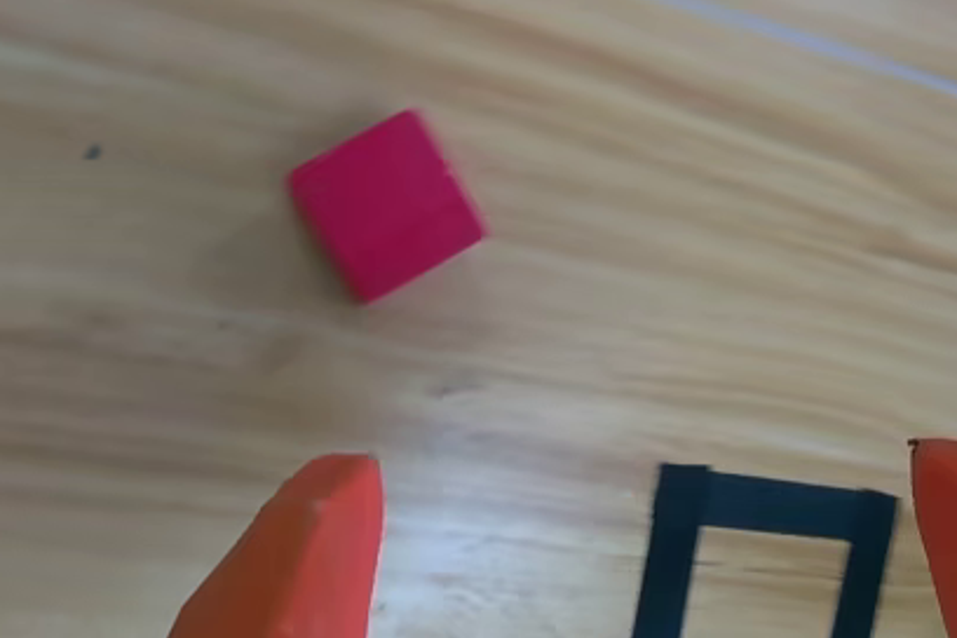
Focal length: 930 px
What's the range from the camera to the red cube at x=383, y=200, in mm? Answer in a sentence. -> The red cube at x=383, y=200 sits about 247 mm away.
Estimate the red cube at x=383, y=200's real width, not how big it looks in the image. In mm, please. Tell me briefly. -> The red cube at x=383, y=200: about 40 mm.
